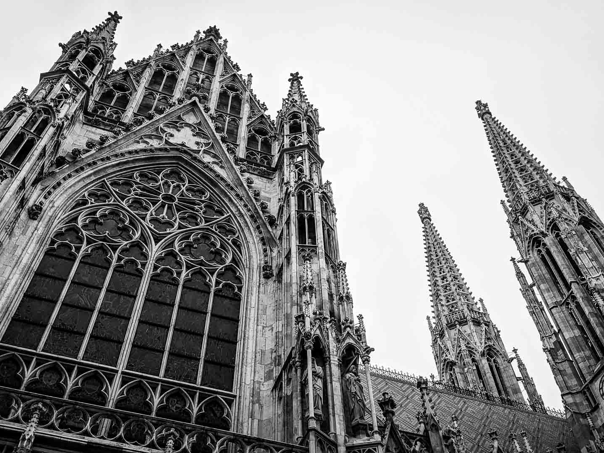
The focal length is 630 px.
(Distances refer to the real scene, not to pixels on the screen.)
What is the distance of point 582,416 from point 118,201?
15983mm

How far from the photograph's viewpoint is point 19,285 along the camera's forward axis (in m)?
11.6

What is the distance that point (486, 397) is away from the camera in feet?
74.3

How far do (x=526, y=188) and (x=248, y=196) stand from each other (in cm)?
1833

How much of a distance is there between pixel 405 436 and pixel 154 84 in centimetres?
1403

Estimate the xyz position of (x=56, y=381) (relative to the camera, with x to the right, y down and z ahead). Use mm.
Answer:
(-4002, 2525, 10276)

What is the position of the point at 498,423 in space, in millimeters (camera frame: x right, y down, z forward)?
(6285, 6299, 20121)

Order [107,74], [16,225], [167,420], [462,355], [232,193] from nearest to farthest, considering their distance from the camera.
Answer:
[167,420] < [16,225] < [232,193] < [107,74] < [462,355]

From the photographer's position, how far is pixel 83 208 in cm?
1402

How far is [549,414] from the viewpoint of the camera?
22.8 metres

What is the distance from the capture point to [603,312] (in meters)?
20.7

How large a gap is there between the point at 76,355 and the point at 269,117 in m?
12.0

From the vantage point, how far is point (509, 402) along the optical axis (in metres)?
22.7

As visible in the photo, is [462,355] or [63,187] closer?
[63,187]

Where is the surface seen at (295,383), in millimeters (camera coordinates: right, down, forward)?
(-114, 2581, 10359)

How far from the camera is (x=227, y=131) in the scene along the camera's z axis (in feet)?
63.3

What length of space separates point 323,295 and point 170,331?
3013 mm

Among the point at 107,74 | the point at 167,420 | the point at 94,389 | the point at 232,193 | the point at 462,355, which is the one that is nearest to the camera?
the point at 167,420

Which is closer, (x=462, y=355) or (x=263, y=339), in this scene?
(x=263, y=339)

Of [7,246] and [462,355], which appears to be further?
[462,355]

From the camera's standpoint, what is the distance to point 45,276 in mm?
12167

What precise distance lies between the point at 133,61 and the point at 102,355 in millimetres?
12483

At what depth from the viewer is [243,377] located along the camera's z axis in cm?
1155
